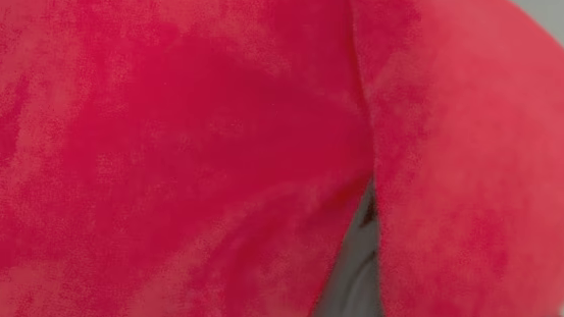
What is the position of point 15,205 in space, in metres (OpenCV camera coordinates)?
(-0.064, 0.011, 0.144)

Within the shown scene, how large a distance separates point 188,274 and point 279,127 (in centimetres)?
4.7

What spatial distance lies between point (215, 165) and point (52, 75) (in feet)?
0.148

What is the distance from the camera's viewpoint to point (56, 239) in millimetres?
146

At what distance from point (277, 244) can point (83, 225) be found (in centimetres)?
5.0

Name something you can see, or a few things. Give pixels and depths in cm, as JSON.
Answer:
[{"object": "garment", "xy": [96, 126], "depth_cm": 14.4}]

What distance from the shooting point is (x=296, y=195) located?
138mm

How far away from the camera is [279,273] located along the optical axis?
0.140 meters

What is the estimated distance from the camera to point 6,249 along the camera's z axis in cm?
14.5

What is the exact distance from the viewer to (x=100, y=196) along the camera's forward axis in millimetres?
146

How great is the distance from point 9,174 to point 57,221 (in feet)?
0.052

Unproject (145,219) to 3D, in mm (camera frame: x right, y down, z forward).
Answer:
(-35, 16, 147)

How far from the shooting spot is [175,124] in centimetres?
14.4

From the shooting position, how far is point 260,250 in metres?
0.142

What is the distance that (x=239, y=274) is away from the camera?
0.478 ft
